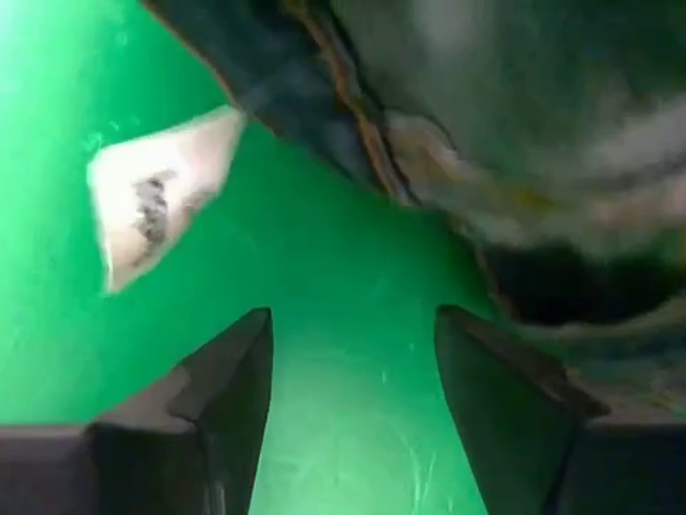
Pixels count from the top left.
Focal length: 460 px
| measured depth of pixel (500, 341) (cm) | 8.6 |
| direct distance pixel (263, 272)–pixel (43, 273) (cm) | 7.0 |
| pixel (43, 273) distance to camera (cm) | 13.2 |
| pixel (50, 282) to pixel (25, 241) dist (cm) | 1.5 |
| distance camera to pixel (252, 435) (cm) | 8.1 |
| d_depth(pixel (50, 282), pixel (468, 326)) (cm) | 4.0 |
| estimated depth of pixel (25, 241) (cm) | 13.3 |
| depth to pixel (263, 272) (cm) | 16.6 |
